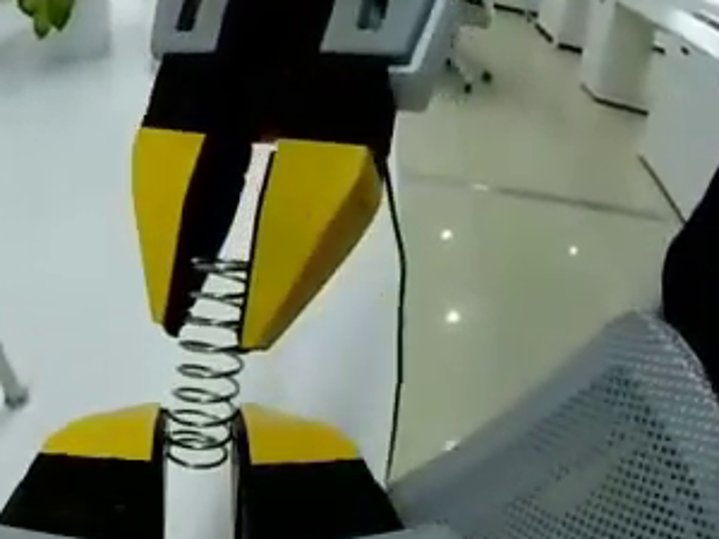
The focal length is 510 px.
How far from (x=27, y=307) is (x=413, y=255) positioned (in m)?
1.516

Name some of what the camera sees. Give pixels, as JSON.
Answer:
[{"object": "spring", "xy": [207, 382]}, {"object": "mesh chair", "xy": [607, 516]}]

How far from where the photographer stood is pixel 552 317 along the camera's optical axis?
63.98 inches

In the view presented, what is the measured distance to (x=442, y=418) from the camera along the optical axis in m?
1.296

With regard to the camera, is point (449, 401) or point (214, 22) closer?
point (214, 22)

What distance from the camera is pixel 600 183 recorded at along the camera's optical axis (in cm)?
235.0

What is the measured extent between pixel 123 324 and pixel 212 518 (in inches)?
6.05

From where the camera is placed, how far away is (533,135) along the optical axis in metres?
2.661

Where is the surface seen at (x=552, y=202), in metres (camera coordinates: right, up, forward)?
(0.880, 0.256, 2.156)

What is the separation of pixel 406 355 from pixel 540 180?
4.198 feet

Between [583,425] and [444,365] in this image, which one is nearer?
[583,425]

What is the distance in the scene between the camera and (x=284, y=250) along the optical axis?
0.335 feet

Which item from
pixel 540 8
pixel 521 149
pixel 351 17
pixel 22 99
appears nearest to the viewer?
pixel 351 17

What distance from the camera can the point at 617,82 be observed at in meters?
3.059

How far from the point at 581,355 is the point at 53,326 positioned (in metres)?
0.318

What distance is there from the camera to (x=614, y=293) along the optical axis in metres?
1.746

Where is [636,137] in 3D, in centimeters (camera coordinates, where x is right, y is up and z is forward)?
(187.9, 72.5, 291.1)

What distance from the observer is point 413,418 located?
128.6cm
